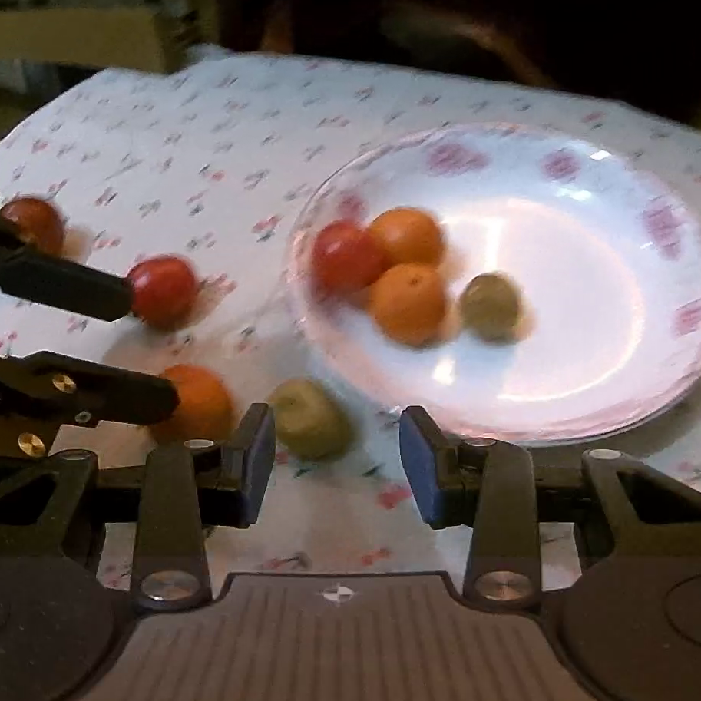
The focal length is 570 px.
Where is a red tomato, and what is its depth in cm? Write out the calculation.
Position in the image: (164, 285)
Opposite edges: (158, 255), (170, 327)
Size in the image = sqrt((170 - 158)**2 + (327 - 255)**2) = 73 px
True size ~ 3.2 cm
Depth = focal length * true size / size in the image = 570 * 3.2 / 73 = 25.0 cm
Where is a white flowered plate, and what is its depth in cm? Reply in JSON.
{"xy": [607, 257], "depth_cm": 23.9}
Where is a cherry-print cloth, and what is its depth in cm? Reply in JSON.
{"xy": [203, 163], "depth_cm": 33.3}
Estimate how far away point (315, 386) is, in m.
0.192
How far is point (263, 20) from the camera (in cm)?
46.0
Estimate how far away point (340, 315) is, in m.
0.219
